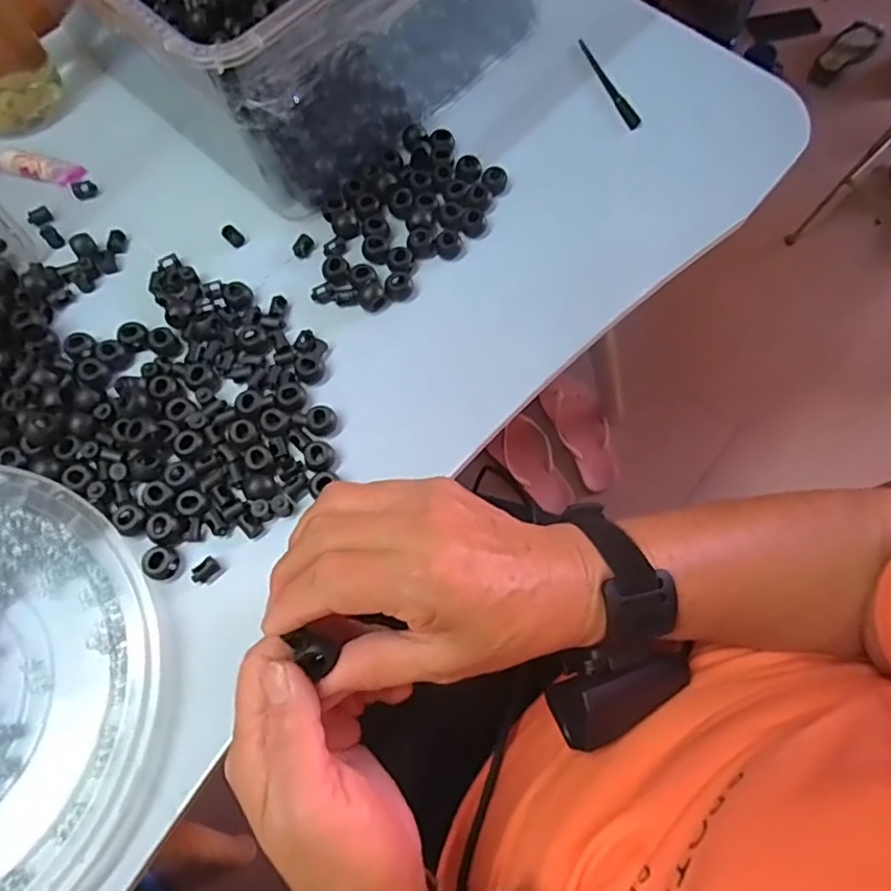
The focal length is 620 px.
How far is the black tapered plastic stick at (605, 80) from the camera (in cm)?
44.8
